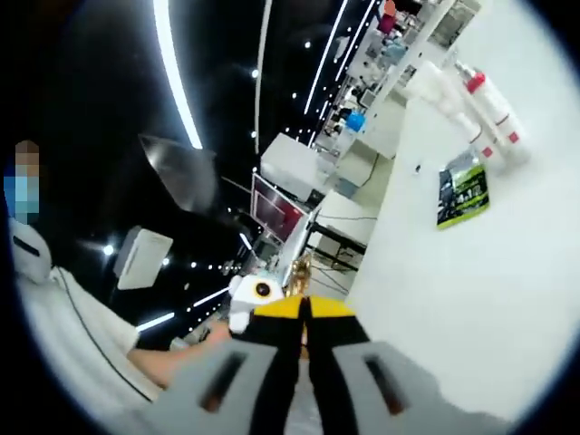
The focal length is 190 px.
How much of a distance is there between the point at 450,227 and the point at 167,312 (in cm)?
534.7

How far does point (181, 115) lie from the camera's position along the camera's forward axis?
5.176ft

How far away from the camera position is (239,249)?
5.61 meters

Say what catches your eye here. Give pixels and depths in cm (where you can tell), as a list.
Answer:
- poster (463, 195): 23.0 cm
- wall (471, 308)

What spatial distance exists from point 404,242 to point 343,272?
5.597 feet

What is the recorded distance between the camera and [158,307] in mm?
2963

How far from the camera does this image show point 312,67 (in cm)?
405.7

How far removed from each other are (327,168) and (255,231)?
266.7cm

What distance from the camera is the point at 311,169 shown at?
190.45 inches

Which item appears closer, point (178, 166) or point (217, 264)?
point (178, 166)

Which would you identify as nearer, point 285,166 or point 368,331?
point 368,331

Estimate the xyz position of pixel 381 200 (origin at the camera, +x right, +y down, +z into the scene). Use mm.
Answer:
(1191, -175, 2667)

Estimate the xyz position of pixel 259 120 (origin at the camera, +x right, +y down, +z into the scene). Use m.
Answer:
(-0.967, -2.100, 3.886)

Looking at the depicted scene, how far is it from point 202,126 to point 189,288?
13.505 ft

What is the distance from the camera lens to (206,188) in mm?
668

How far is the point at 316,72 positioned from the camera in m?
4.26

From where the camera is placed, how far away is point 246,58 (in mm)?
2150

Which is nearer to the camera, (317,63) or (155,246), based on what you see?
(155,246)
